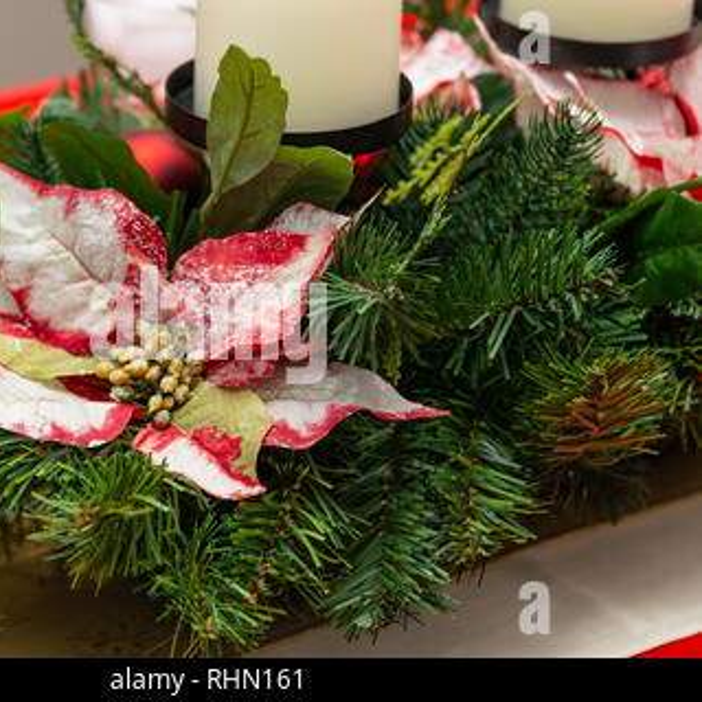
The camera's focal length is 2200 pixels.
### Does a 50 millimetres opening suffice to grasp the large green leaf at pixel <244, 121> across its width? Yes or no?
yes

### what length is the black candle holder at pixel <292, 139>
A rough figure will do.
93 millimetres

